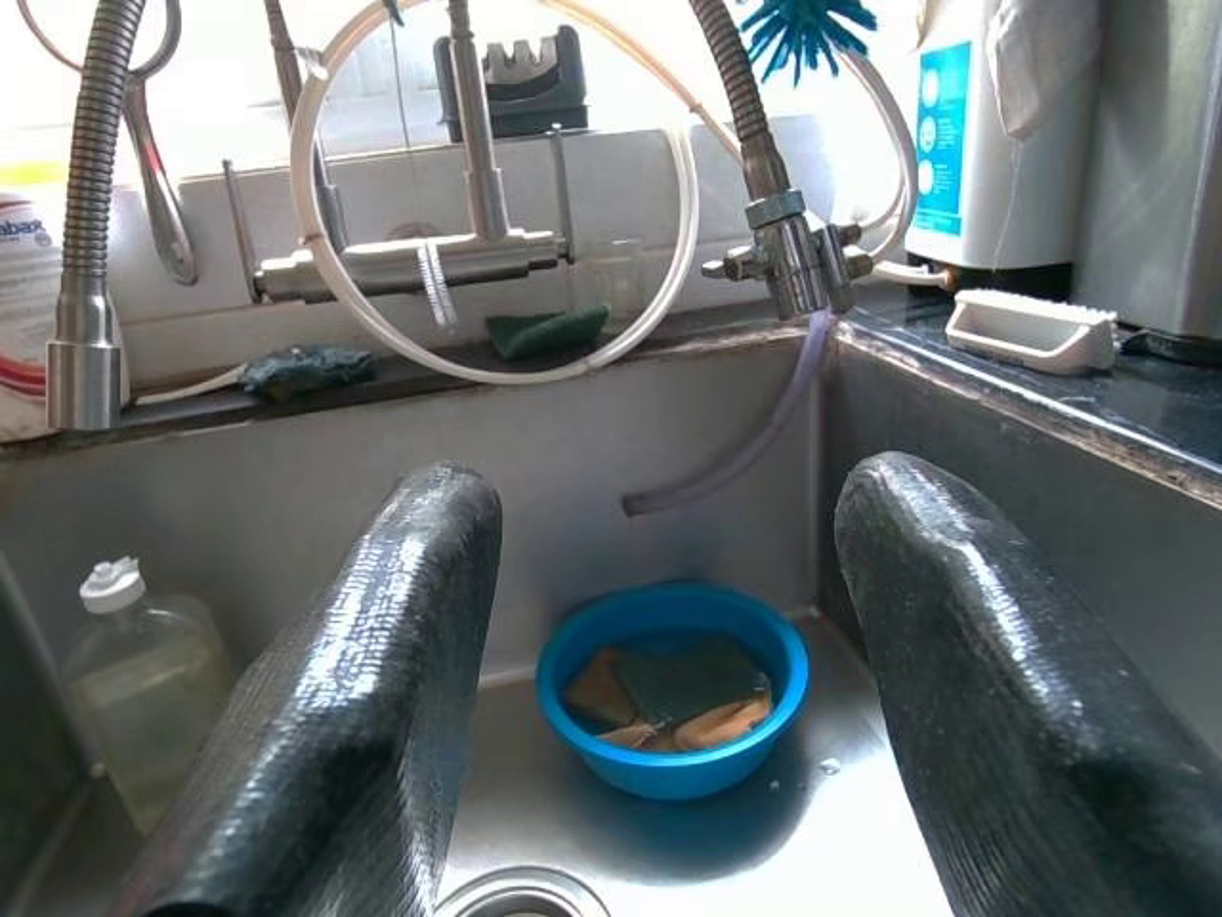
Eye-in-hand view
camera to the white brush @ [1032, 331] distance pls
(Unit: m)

Roughly 0.361 m

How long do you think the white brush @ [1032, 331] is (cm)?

Roughly 7.9 cm

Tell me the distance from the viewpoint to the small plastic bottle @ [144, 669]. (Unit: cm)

Roughly 40.7 cm

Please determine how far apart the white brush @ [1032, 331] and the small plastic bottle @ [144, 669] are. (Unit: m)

Roughly 0.489 m

